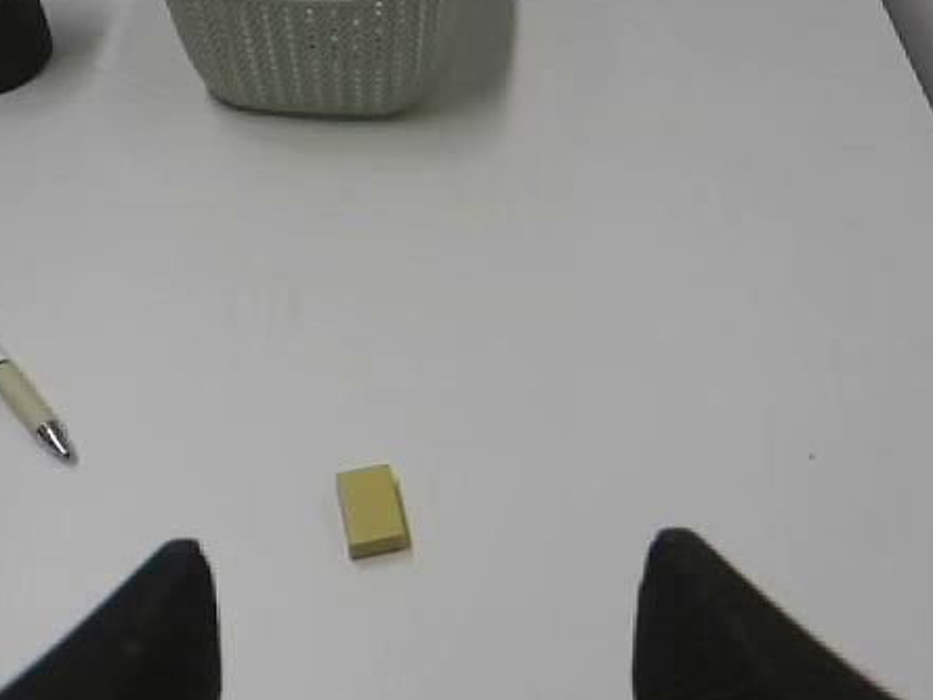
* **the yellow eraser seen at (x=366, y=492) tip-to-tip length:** 3.3 cm
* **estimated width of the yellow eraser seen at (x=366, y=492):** 2.1 cm
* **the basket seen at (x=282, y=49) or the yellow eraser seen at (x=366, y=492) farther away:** the basket
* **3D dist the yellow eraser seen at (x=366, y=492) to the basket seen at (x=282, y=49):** 23.2 cm
